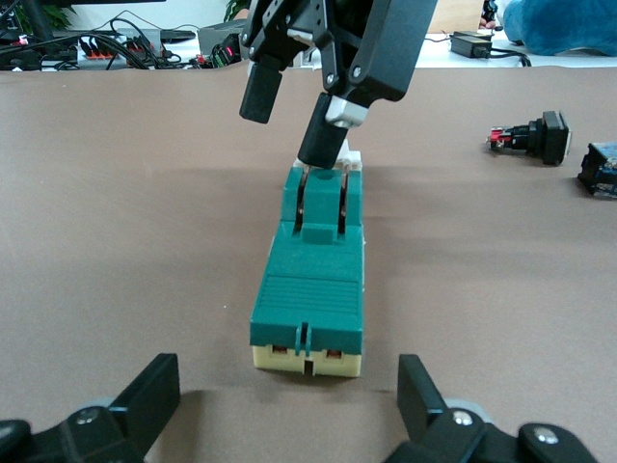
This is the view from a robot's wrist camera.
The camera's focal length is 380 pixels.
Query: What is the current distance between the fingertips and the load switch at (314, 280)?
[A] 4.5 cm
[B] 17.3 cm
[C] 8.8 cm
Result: [A]
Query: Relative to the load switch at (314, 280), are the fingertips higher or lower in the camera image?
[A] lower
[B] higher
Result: [A]
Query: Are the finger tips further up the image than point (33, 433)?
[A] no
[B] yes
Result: [B]
